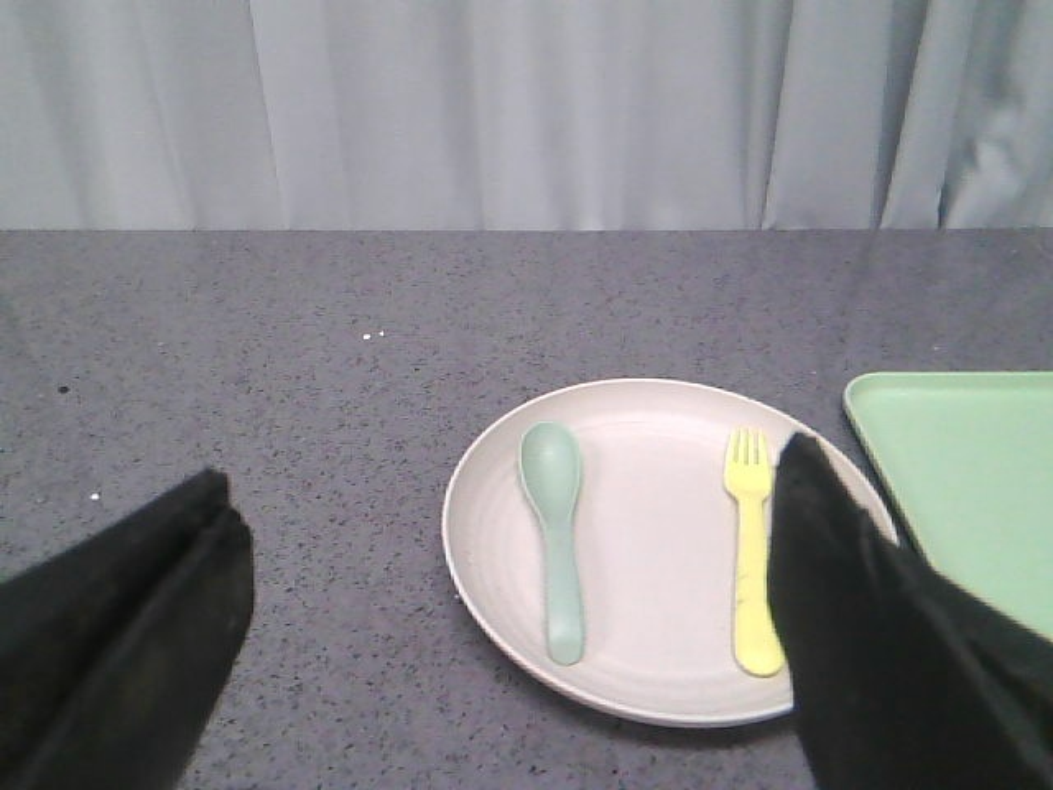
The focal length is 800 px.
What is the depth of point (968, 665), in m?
0.068
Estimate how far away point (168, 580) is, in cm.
8.1
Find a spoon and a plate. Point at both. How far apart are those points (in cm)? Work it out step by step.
Spoon: at (550, 460), depth: about 45.9 cm
Plate: at (655, 511), depth: about 44.8 cm
Offset in the image plane: about 6.4 cm
Depth offset = 45.9 - 44.8 = 1.1 cm
Straight-line distance = sqrt(offset in the image plane^2 + depth offset^2) = sqrt(6.4^2 + 1.1^2) = 6.5 cm
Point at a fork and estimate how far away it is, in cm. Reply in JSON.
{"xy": [747, 468], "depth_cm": 46.5}
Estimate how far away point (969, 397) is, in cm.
53.4
